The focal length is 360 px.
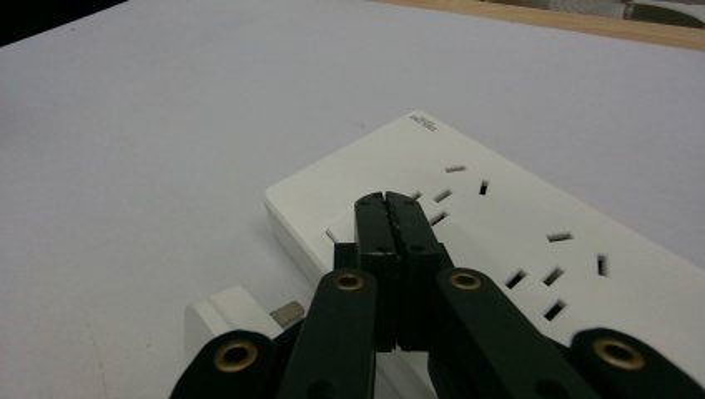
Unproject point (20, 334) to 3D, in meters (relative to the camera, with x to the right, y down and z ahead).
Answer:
(-0.124, 0.051, 0.134)

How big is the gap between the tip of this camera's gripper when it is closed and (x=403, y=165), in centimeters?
4.0

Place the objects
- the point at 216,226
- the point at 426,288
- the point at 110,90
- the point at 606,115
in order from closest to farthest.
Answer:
the point at 426,288 < the point at 216,226 < the point at 606,115 < the point at 110,90

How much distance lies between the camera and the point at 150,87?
26.4cm

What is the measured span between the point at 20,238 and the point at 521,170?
224 mm

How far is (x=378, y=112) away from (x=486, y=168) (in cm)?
9.3

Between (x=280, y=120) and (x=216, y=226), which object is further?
(x=280, y=120)

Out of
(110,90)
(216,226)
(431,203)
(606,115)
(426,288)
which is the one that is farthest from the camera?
(110,90)

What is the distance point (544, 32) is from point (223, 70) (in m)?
0.244

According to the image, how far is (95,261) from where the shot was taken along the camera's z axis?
15.5 cm

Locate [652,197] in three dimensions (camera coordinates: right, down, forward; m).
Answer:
(0.130, -0.001, 0.155)

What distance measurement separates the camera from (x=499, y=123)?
19.8cm

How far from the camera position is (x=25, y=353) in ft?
0.423

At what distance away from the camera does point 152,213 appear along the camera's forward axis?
0.566ft

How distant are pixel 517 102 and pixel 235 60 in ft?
0.680

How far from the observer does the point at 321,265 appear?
0.334 feet

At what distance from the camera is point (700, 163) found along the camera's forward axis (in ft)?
0.544

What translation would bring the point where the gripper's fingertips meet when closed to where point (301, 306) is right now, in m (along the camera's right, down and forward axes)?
(-0.025, 0.029, 0.005)

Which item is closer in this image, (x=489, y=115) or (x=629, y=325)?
(x=629, y=325)

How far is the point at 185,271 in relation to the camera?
0.148 m

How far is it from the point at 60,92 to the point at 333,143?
0.747 ft

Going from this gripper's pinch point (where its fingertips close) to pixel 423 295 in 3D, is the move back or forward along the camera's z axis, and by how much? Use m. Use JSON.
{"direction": "back", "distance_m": 0.037}

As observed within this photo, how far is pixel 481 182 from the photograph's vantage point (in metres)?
0.135

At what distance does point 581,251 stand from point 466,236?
0.034 meters

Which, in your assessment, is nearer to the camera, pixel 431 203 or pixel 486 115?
pixel 431 203

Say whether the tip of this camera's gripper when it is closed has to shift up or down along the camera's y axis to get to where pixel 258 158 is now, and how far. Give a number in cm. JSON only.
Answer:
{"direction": "up", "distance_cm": 2.8}

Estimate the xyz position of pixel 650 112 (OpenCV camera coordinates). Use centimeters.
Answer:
(16.2, -4.7, 19.5)
